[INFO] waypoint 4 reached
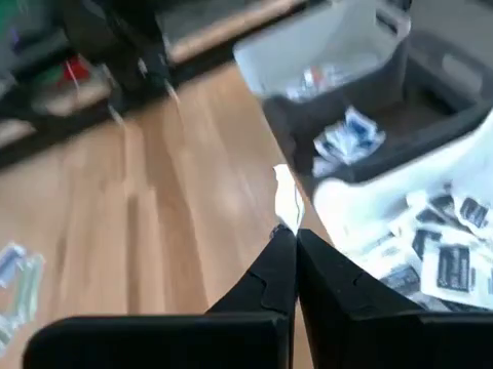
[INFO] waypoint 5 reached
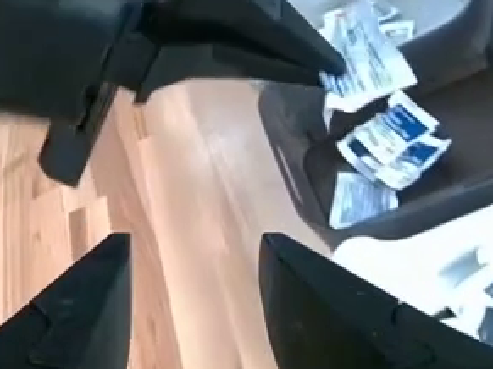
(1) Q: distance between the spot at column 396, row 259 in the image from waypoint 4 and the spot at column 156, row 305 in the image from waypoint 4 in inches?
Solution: 9.3
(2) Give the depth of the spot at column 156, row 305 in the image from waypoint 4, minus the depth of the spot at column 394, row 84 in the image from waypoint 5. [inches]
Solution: 5.4
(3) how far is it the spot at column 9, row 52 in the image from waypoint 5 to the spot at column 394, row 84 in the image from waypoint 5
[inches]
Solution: 5.3
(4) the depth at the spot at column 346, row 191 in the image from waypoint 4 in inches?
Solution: 10.7
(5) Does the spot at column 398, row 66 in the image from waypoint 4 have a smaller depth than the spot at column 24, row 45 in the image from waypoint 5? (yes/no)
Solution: No
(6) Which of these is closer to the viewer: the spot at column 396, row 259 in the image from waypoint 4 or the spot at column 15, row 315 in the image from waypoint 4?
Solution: spot at column 396, row 259 in the image from waypoint 4
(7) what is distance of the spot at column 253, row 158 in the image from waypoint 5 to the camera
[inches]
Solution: 19.2
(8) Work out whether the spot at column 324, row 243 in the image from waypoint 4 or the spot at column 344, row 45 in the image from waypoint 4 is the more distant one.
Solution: spot at column 344, row 45 in the image from waypoint 4
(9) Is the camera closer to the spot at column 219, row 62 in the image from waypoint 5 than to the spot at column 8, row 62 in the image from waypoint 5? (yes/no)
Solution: No
